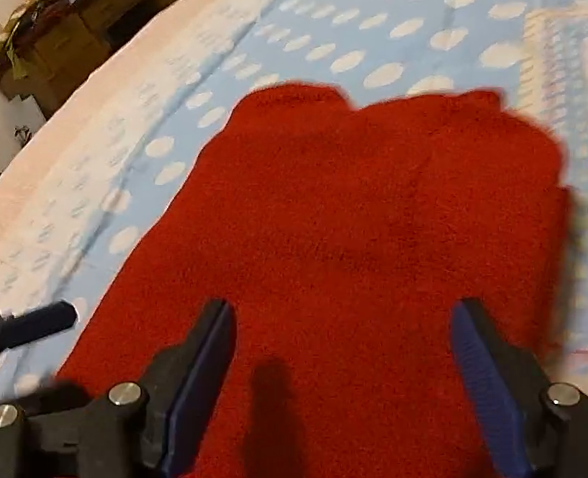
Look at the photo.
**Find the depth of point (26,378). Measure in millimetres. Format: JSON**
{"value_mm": 259}

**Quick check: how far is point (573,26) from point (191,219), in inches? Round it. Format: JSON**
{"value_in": 11}

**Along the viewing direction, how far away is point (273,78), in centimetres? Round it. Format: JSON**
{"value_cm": 38}

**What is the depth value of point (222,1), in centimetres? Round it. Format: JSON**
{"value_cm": 73}

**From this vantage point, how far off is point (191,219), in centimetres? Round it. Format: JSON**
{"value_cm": 21}

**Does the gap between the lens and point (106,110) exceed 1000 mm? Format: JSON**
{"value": false}

